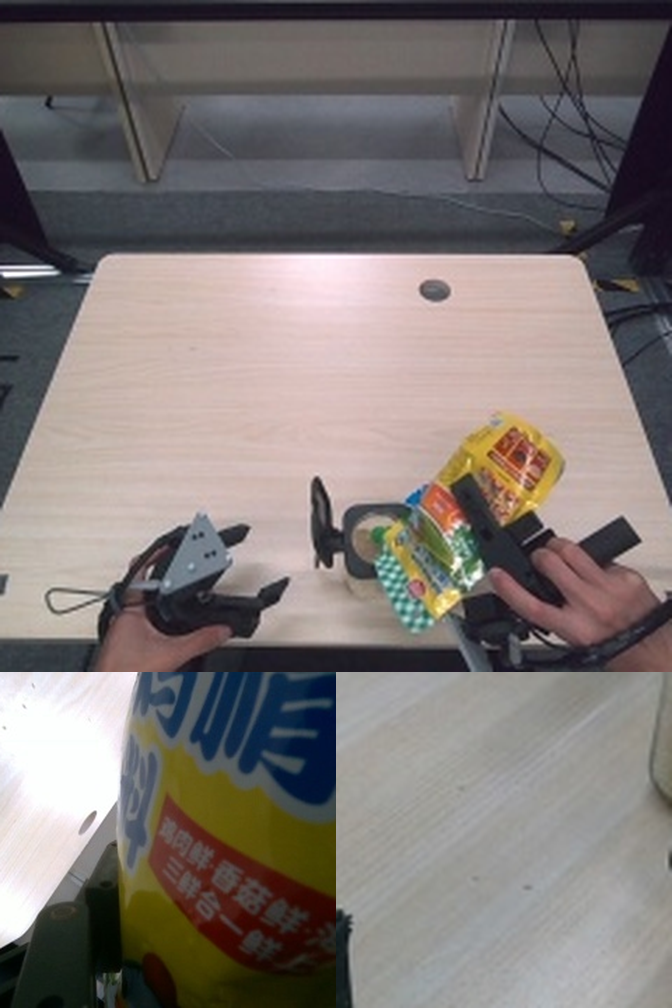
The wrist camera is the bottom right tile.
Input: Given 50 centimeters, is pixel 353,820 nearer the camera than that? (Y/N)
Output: Y
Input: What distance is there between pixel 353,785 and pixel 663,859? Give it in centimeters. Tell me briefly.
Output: Straight-line distance, pixel 353,785 to pixel 663,859: 9.0 centimeters.
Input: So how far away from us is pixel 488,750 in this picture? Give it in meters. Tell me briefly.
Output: In this image, the depth of pixel 488,750 is roughly 0.214 meters.
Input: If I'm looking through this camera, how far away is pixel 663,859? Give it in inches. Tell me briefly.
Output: From where the picture was taken, pixel 663,859 is about 7.2 inches away.
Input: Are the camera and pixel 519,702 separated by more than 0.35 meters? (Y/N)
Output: N
